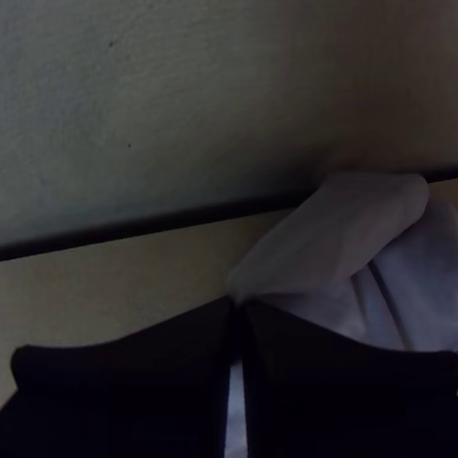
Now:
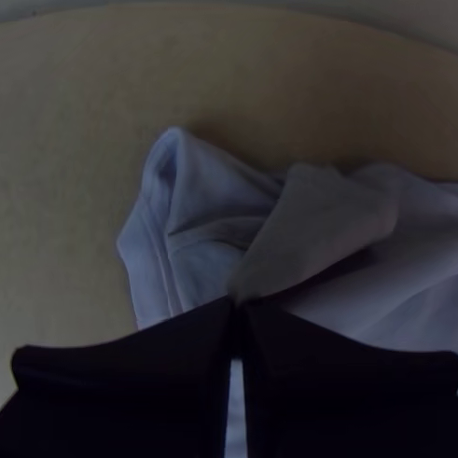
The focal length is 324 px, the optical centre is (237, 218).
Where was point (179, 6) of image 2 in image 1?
[118, 248]
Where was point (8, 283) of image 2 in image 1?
out of view
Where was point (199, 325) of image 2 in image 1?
on the gripper
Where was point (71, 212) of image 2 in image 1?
out of view
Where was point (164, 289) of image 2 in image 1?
out of view
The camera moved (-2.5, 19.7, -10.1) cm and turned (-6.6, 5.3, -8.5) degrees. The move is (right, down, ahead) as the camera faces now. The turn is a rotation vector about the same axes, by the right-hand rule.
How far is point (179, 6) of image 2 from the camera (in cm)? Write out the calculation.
In image 1: (118, 248)
Lens distortion: too large to triangulate
Depth by eye ≈ 26.7 cm
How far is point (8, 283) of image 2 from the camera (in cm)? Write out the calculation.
In image 1: out of view, so can't triangulate
Depth by eye ≈ 16.4 cm
